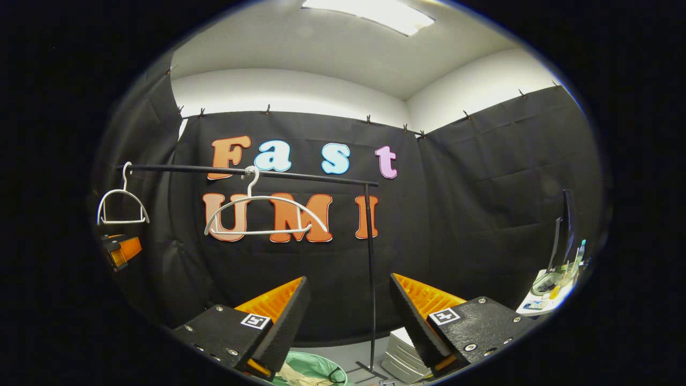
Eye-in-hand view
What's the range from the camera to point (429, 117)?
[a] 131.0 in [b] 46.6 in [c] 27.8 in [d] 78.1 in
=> d
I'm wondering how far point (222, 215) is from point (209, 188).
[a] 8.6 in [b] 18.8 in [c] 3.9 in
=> a
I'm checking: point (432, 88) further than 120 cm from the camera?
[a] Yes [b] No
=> a
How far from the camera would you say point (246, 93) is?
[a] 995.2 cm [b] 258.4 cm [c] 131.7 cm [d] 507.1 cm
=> c
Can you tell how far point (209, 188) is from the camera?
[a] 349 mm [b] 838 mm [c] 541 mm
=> b
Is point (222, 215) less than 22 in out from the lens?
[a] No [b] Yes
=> a
